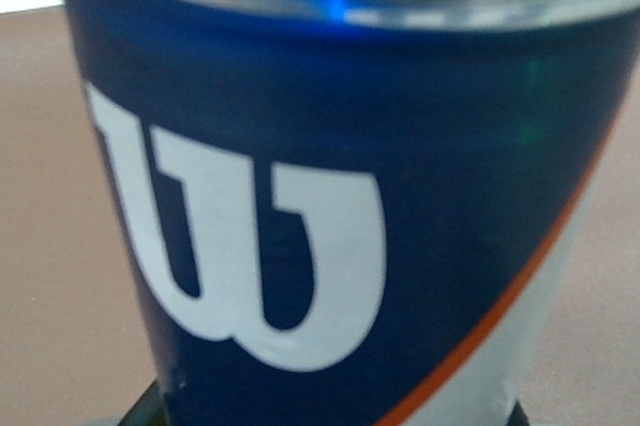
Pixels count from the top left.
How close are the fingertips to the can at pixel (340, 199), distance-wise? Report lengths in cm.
Roughly 11.5 centimetres.
